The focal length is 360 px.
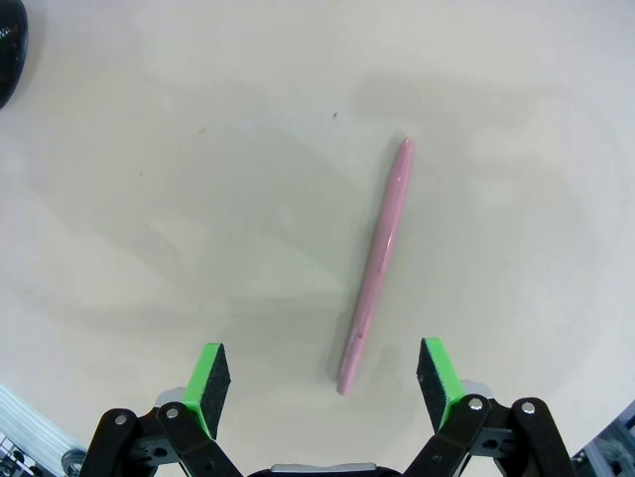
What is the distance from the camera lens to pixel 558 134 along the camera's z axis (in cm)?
13.8

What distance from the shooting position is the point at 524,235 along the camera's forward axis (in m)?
0.16

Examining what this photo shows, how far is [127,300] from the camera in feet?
0.63

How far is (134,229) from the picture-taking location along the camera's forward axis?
0.572ft

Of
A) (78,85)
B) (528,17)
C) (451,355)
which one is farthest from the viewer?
(451,355)

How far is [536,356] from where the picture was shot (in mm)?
185

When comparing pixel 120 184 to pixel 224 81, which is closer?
pixel 224 81

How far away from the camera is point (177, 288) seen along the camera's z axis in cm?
18.6

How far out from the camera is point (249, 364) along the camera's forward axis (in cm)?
20.1

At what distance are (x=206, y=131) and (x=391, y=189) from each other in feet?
0.28

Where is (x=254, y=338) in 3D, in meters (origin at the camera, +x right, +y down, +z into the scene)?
(-0.035, 0.049, 0.193)

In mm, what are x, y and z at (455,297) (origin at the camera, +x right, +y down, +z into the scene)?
(71, 25, 174)

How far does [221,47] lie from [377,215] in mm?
104

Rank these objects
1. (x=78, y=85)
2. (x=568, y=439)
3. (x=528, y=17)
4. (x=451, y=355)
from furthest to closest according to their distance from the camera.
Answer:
(x=568, y=439) > (x=451, y=355) > (x=78, y=85) > (x=528, y=17)

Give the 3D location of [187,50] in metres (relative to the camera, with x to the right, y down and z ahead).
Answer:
(-0.059, -0.090, 0.138)

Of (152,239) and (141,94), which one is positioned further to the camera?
(152,239)

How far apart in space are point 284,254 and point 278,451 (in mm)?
157

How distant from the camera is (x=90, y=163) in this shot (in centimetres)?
16.2

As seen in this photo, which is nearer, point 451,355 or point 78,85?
point 78,85

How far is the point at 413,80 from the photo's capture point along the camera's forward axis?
5.41 inches

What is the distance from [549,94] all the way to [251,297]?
179 millimetres

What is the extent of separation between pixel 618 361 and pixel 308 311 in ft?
0.74

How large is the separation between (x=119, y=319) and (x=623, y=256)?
30.9cm
